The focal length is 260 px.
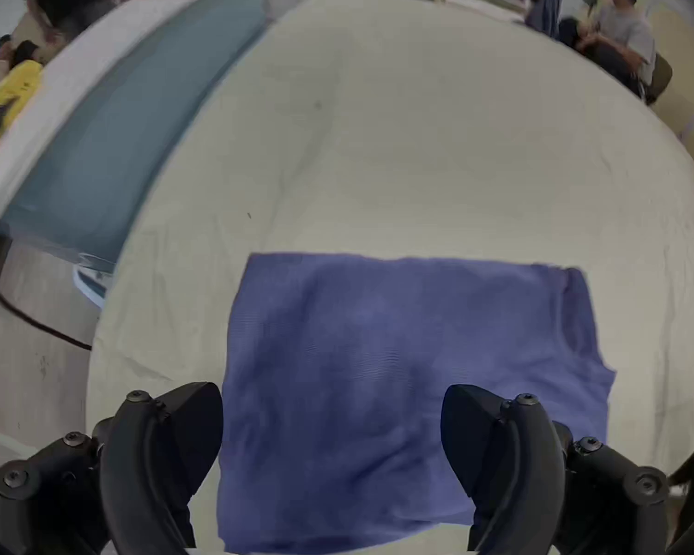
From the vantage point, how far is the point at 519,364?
0.560 ft

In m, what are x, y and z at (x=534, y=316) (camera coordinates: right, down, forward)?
(0.156, 0.033, 0.182)

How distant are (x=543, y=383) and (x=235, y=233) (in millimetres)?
277

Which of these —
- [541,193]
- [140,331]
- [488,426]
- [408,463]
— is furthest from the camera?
[541,193]

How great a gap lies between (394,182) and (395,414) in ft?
0.620

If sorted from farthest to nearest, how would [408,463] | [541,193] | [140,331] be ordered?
[541,193] > [140,331] > [408,463]

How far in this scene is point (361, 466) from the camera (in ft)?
0.491

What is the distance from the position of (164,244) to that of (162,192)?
2.57 inches

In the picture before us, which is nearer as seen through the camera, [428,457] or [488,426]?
[488,426]

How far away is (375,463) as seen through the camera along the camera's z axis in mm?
151

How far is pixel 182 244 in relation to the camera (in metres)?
0.201

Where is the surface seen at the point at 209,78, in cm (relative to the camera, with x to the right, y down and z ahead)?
(-19.5, -28.4, 26.8)

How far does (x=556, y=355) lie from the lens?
0.547 feet

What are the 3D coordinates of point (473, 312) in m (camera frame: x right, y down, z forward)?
(0.096, 0.027, 0.185)

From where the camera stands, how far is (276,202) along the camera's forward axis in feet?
0.707

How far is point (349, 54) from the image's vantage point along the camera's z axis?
0.306 m

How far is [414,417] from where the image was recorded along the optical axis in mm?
162

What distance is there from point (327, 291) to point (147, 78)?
0.905ft

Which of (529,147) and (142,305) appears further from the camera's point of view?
(529,147)

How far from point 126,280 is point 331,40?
469mm

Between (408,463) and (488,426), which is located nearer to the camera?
(488,426)

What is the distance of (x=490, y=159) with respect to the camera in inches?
9.36

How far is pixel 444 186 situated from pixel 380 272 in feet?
0.357
